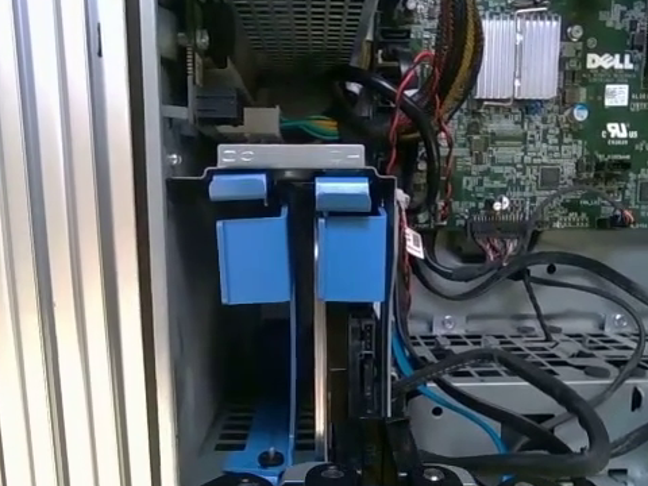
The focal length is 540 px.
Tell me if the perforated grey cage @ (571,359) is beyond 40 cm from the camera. Nope.
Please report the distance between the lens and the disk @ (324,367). 17.4 cm.
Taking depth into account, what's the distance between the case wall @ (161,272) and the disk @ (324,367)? 6.1 cm.
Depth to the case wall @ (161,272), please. 15.3 cm.
